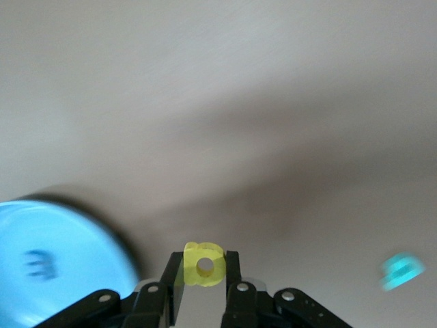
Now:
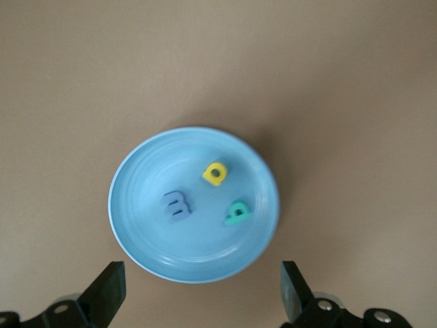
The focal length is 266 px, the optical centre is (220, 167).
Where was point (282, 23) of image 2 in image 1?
[210, 139]
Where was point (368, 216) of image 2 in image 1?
out of view
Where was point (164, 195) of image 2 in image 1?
[28, 252]
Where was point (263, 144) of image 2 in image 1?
[149, 248]
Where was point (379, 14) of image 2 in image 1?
[325, 176]
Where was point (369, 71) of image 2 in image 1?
[291, 228]
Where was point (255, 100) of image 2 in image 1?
[154, 203]
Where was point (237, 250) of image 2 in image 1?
out of view
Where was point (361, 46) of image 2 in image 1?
[292, 200]
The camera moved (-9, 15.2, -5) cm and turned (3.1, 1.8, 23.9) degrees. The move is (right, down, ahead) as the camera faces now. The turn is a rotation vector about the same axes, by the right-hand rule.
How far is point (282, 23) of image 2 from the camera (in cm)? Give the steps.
Match in image 1: (210, 139)
Lens distortion: small
With the camera's turn undone = (210, 139) rotated by (-3.1, -1.8, -23.9) degrees = (194, 161)
Parallax in y = 161 - 23 = 138 px
Pixels from centre = 161 - 167 = -6 px
Depth = (focal length × move down - pixels from centre × move ahead) / parallax = (266 × 15.2 - (-6) × (-5)) / 138 = (4043.2 - 30) / 138 = 4013.2 / 138 = 29.1 cm
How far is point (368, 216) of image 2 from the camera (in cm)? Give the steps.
Match in image 1: out of view, so can't triangulate
Depth by eye ≈ 35.0 cm
